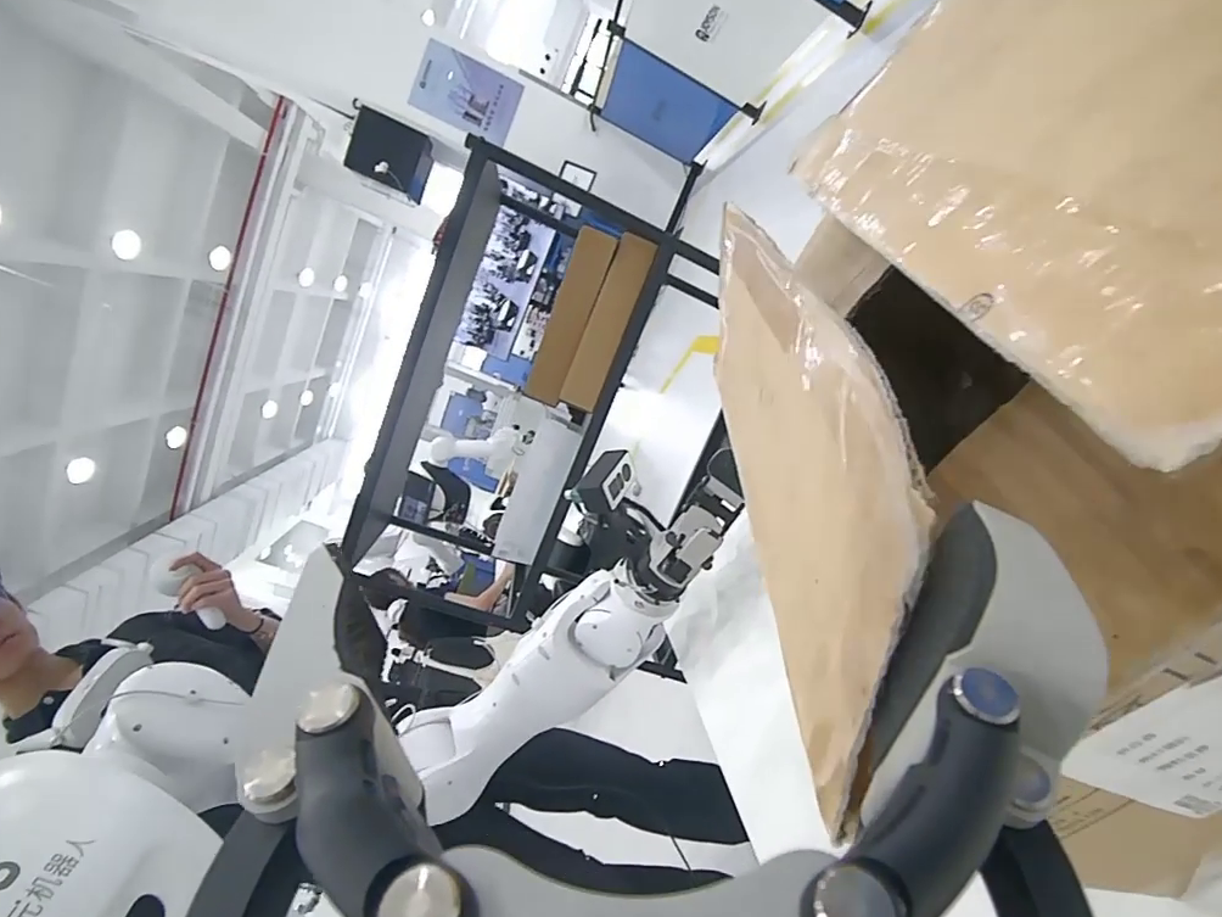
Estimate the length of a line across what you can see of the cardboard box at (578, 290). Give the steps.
Real size ≈ 29.2 cm
Endpoints: (538, 400), (601, 231)
Apparent size = √((601 - 538)² + (400 - 231)²) = 180 px
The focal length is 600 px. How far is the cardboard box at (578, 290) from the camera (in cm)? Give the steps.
Depth = focal length × real size / apparent size = 600 × 29.2 / 180 = 97.3 cm
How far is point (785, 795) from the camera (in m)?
0.439
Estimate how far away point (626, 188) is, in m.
3.646
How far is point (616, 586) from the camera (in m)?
0.619
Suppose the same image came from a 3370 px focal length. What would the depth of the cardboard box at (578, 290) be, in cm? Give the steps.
Depth = focal length × real size / apparent size = 3370 × 29.2 / 180 = 546.7 cm
